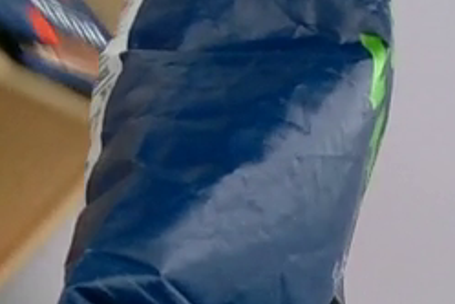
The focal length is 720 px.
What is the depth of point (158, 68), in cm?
10.1
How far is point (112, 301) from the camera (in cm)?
8.3
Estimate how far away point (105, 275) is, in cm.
8.2
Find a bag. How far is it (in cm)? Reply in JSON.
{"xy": [238, 99], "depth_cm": 9.5}
